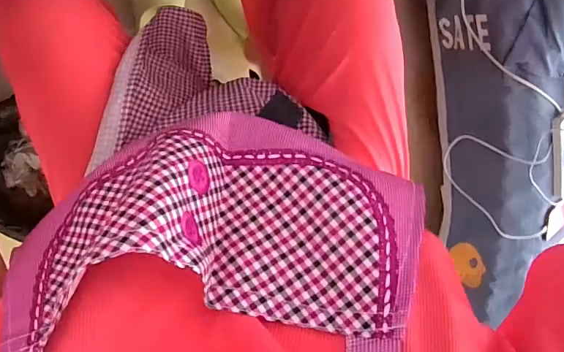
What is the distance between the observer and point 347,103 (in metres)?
0.42

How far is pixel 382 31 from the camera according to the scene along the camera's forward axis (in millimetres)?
423

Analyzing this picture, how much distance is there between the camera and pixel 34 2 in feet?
1.17

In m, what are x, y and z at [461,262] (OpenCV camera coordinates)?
(0.436, 0.193, 0.992)

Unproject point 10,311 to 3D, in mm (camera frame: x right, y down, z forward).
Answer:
(-132, 71, 189)

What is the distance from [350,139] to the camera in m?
0.43

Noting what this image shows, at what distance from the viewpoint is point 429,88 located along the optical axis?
101.3 centimetres

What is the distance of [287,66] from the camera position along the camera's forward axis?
0.47 metres

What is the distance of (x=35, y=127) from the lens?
16.06 inches

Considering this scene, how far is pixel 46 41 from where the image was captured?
37.3cm

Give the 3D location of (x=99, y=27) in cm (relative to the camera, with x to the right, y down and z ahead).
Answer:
(-17.0, -14.7, 39.4)

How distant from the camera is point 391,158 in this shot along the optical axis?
0.44 m
